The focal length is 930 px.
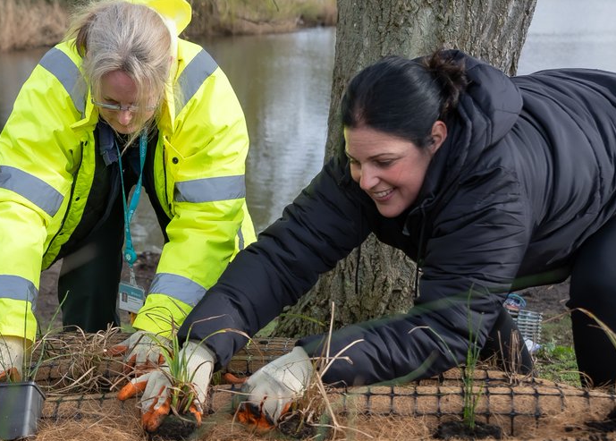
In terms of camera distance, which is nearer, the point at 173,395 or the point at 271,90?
the point at 173,395

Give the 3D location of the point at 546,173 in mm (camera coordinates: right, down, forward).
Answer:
(689, -139, 2772)

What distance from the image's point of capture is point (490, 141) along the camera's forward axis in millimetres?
2609

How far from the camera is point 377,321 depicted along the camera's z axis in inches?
109

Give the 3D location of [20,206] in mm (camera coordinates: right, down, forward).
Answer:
(-983, -48, 3110)

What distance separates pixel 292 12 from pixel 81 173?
18413 millimetres

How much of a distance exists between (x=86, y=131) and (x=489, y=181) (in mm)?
1440

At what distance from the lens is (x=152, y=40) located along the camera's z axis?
293cm

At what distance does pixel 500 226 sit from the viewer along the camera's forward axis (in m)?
2.61

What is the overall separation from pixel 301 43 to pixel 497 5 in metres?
15.7

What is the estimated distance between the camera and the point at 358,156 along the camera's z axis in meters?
2.62

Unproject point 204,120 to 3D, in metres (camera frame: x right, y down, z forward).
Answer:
(-0.35, -0.34, 3.15)

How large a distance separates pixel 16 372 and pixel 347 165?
1.23m

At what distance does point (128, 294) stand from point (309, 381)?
1170 millimetres

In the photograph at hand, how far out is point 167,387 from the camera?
2.66 meters

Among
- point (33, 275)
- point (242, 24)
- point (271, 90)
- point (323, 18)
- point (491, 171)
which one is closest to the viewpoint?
point (491, 171)

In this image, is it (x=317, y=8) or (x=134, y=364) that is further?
(x=317, y=8)

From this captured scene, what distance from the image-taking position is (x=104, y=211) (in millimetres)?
3615

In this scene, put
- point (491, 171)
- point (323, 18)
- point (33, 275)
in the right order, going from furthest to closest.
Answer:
point (323, 18)
point (33, 275)
point (491, 171)

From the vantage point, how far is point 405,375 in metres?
2.70

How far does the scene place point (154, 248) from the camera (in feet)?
21.9

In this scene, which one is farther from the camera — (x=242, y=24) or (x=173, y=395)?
(x=242, y=24)

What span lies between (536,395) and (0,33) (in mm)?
15492
